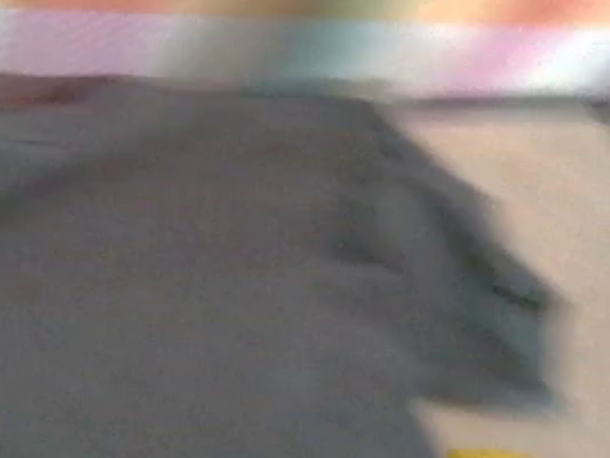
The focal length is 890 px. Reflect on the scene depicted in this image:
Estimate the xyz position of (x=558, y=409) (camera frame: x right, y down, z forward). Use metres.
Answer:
(0.159, 0.113, 0.608)

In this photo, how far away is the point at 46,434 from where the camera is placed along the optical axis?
16.58 inches

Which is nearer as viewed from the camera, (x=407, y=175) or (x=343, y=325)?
(x=343, y=325)

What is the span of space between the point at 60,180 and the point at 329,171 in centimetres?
19.4

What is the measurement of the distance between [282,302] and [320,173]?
0.358 feet

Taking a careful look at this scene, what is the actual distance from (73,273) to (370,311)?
190 mm

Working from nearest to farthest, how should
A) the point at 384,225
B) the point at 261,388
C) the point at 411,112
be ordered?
the point at 261,388, the point at 384,225, the point at 411,112

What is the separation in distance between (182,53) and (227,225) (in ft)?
0.357

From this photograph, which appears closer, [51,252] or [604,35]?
[51,252]

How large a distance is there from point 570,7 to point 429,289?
9.51 inches

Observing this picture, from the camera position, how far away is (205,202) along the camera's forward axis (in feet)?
1.777

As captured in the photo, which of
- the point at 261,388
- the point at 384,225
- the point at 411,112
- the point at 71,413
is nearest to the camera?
the point at 71,413

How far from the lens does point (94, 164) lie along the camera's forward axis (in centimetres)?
51.3

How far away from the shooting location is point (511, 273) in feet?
2.119

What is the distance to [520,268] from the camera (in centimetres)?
65.4

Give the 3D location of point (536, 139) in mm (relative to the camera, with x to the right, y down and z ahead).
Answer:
(183, -73, 750)

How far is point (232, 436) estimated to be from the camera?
18.65 inches

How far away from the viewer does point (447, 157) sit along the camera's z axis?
0.682 metres

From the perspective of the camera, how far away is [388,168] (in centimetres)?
64.2

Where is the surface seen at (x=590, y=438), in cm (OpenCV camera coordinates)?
(17.8, 13.2, 60.9)

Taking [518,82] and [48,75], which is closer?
[48,75]

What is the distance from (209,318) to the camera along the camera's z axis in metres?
0.503

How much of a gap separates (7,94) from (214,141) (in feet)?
0.446
